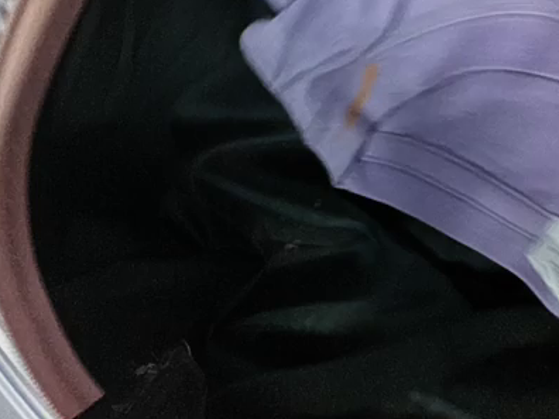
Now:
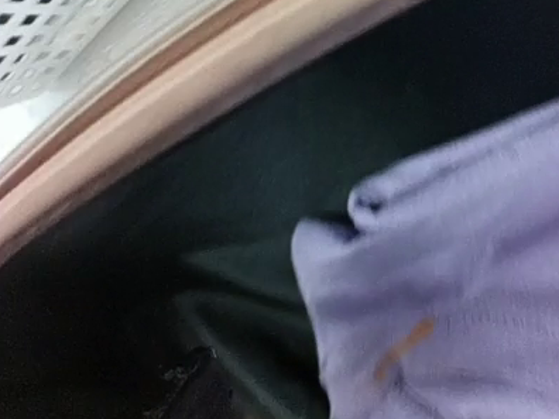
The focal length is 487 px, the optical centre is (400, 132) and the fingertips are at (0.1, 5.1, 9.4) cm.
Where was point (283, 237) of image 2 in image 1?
[233, 50]
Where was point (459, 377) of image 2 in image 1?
[417, 95]
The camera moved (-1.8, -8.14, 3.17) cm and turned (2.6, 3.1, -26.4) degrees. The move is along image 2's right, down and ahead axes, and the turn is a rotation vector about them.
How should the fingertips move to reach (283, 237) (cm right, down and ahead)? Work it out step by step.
In image 1: (233, 50)
Lens distortion: small
Corrected for the turn = (233, 50) rotated by (-2.6, -3.1, 26.4) degrees = (256, -1)
Parallax in y = -1 - 237 = -238 px
Pixels from centre = -1 - 132 = -133 px
Depth = (focal length × move down - pixels from centre × move ahead) / parallax = (487 × (-8.14) - (-133) × 3.17) / (-238) = (-3964.18 - (-421.61)) / (-238) = -3542.57 / (-238) = 14.9 cm
Right of the camera = (x - centre x) × depth / focal length = (283 - 400) × 14.9 / 487 = -3.6 cm
Down from the camera = (y - centre y) × depth / focal length = (237 - 132) × 14.9 / 487 = 3.2 cm
Offset = (right, down, depth) - fingertips = (-3.6, 3.2, 14.9) - (0.1, 5.1, 9.4) = (-3.7, -1.9, 5.5) cm
If I closed now, would that point be between the fingertips? no
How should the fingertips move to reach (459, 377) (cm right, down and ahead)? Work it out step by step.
In image 1: (417, 95)
Lens distortion: too large to triangulate
Estimated depth ≈ 14.0 cm
Right of the camera ≈ 1.9 cm
Down from the camera ≈ 7.7 cm
Offset = (right, down, depth) - fingertips = (1.9, 7.7, 14.0) - (0.1, 5.1, 9.4) = (1.8, 2.6, 4.6) cm
If I closed now, would that point be between the fingertips? no
